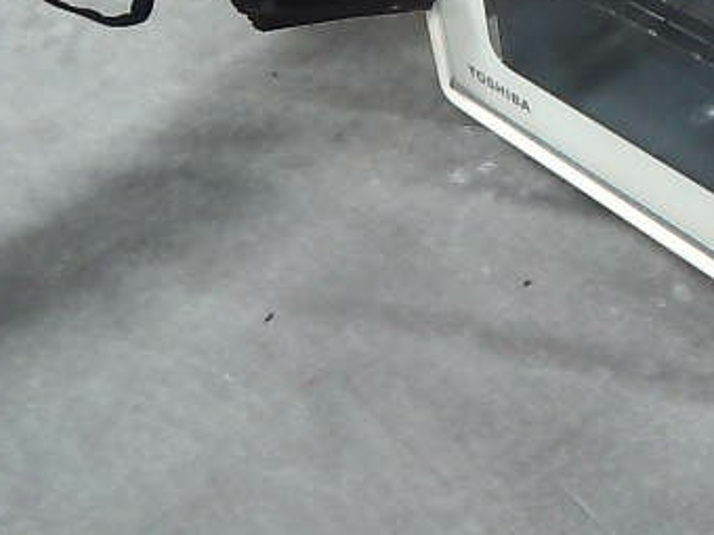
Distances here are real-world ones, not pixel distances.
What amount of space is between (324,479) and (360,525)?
0.089ft

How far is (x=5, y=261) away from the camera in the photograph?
0.517 meters

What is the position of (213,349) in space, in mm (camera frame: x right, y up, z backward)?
(-67, -39, -448)

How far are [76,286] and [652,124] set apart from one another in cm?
29.4

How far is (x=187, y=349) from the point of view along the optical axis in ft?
1.482

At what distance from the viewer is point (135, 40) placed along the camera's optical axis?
0.617 m

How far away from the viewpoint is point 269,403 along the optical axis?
1.384 ft

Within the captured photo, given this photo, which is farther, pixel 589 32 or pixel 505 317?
pixel 589 32

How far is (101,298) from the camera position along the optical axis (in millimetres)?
485

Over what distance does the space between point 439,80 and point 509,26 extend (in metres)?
0.106

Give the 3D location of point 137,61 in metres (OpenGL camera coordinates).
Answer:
(-0.132, 0.124, -0.604)

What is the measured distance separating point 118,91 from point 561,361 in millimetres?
329

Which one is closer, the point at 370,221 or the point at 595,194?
the point at 595,194

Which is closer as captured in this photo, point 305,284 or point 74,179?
point 305,284

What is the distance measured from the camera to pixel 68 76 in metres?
0.609

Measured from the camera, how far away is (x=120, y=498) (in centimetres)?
40.8

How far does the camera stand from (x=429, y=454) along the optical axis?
0.388 m

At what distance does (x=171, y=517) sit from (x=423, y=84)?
0.272m

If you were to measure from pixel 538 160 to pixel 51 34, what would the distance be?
1.151 ft

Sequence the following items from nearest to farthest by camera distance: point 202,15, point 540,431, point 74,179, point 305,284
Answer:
1. point 540,431
2. point 305,284
3. point 74,179
4. point 202,15

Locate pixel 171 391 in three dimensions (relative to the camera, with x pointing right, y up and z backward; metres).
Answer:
(-0.085, -0.057, -0.438)

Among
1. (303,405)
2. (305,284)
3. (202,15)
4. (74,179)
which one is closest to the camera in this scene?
(303,405)

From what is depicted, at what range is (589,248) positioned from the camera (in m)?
0.437
